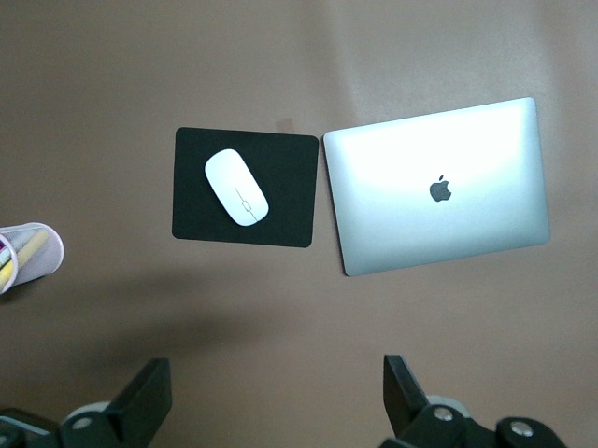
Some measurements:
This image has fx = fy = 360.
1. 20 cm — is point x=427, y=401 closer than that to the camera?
yes
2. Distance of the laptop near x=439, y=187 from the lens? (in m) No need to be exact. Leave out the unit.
0.52
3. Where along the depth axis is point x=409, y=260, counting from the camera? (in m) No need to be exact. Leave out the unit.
0.53
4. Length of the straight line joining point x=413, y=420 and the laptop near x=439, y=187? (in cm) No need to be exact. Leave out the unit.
45
